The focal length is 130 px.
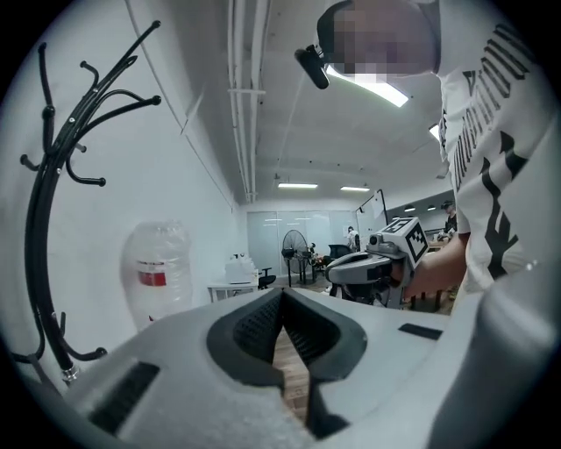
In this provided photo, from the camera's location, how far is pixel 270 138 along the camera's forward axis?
107.95 inches

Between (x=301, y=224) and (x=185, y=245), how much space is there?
4048 mm

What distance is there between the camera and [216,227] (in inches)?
75.87

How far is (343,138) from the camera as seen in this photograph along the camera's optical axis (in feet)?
8.892

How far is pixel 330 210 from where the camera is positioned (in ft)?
15.240

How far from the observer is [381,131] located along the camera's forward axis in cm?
231.3

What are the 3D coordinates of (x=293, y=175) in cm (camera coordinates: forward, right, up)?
(402.9, 38.3, 154.7)

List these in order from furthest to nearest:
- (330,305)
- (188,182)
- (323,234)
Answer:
(323,234) → (188,182) → (330,305)

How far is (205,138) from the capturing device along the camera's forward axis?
137.4 centimetres

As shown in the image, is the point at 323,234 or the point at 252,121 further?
the point at 323,234

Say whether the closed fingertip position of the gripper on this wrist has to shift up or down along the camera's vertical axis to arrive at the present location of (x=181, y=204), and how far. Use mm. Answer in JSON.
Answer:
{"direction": "up", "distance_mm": 222}

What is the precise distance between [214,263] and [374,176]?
5.905 metres

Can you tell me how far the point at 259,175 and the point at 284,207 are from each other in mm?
1314

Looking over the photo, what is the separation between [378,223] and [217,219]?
230.0 cm

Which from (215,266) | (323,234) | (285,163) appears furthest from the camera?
(323,234)

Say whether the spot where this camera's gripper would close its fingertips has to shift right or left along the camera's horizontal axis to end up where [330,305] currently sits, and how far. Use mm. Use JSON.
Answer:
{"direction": "right", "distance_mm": 23}

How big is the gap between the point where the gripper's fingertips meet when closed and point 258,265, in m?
4.218

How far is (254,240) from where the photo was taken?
417.2 cm

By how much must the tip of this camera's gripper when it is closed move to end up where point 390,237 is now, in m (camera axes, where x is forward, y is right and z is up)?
(0.082, 0.182, 0.032)

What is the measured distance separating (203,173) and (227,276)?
1.291m

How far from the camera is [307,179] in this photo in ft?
14.373

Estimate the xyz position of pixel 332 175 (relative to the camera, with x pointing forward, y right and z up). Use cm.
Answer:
(423.7, 177.0, 168.5)

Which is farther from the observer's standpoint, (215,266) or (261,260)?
(261,260)

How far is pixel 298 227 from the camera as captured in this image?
4.411 m

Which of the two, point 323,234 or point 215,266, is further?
point 323,234

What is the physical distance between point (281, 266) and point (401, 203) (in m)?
4.682

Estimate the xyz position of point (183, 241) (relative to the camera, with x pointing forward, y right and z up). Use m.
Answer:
(0.532, -0.450, -0.078)
